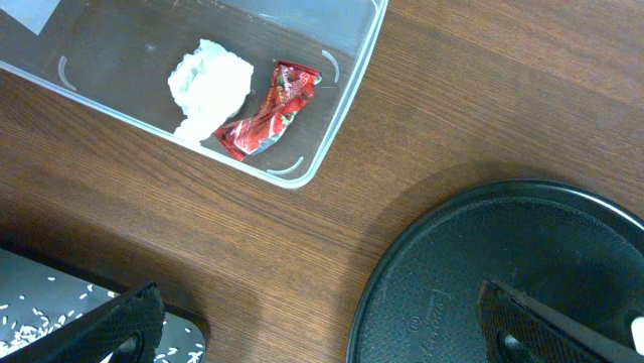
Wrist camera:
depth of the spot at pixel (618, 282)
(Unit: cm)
32.1 centimetres
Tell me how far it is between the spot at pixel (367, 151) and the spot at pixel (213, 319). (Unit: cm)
21.9 centimetres
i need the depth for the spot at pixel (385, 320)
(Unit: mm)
304 millimetres
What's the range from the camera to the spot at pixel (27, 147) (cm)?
31.9 centimetres
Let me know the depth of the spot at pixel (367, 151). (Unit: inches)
13.3 inches
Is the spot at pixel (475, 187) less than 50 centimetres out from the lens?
yes
